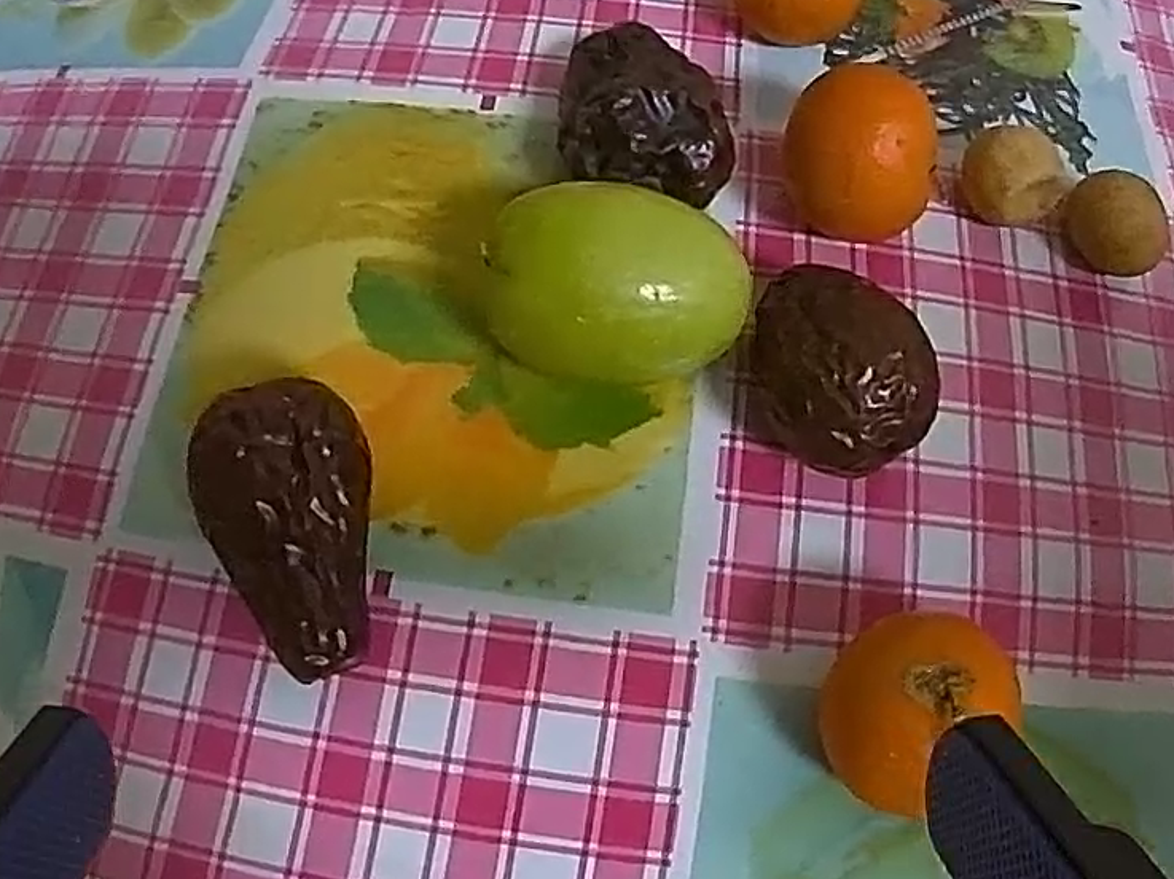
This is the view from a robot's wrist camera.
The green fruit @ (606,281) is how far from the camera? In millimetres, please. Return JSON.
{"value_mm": 176}
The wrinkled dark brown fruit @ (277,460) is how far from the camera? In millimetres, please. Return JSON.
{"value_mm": 167}
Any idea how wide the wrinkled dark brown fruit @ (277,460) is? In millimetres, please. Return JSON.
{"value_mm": 31}
